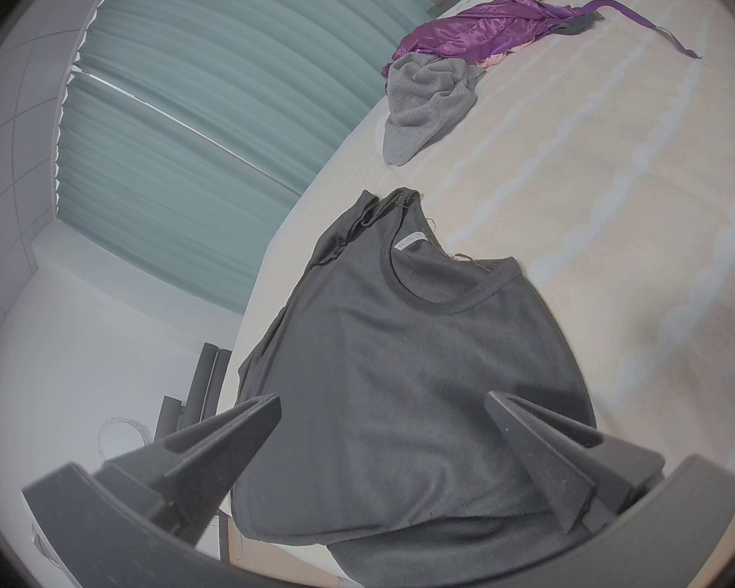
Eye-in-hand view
<question>Looking at this photo, what's the depth of the point at (513, 265)?
A. 0.18 m B. 0.12 m C. 0.09 m D. 0.26 m</question>
<answer>B</answer>
<question>Give me the difference in range between the point at (322, 356) and the point at (353, 352), the first being farther.
A. 0.09 m B. 0.04 m C. 0.33 m D. 0.17 m</question>
<answer>B</answer>
<question>Compared with the point at (351, 108), is the point at (179, 347) farther from the camera?
A. Yes B. No</question>
<answer>A</answer>
<question>What is the depth value of the point at (563, 155)?
A. 0.06 m B. 0.12 m</question>
<answer>B</answer>
<question>What's the z-distance of the point at (454, 127) from the camera?
A. 1.39 m B. 0.26 m C. 0.79 m D. 0.45 m</question>
<answer>B</answer>
